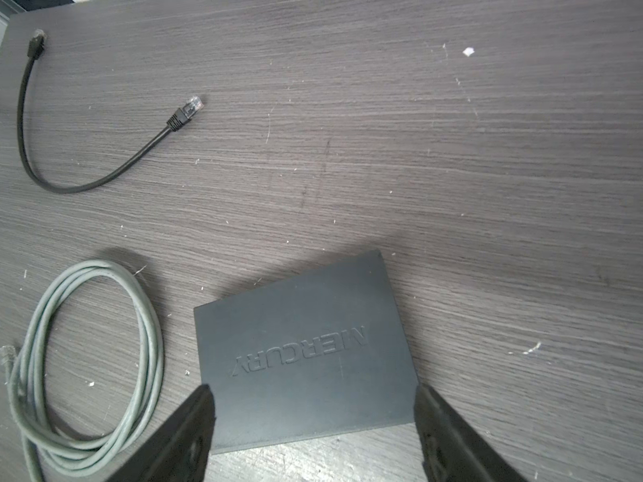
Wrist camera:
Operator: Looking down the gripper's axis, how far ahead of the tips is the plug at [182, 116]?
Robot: About 9.9 in.
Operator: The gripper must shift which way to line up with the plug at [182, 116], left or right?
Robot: Left.
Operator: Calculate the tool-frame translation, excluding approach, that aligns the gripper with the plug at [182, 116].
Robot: 5.4 in left; 2.8 in up.
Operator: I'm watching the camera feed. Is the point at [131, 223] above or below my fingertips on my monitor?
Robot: Above.
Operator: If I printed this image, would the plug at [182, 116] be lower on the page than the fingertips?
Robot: No.
